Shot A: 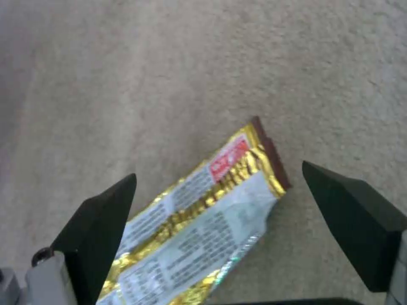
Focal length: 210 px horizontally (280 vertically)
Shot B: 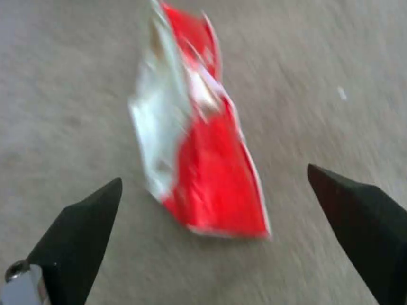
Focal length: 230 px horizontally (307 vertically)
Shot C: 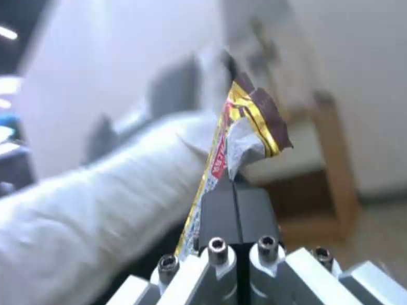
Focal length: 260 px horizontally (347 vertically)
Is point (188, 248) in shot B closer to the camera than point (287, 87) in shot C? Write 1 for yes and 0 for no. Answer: 1
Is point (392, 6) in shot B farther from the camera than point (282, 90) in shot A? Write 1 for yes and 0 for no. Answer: 1
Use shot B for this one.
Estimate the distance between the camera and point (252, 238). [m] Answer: 0.172
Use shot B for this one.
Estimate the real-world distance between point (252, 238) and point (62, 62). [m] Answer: 0.188
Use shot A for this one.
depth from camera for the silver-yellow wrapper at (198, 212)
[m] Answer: 0.164
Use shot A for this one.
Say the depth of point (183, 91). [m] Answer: 0.193
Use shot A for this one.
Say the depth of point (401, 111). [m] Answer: 0.146
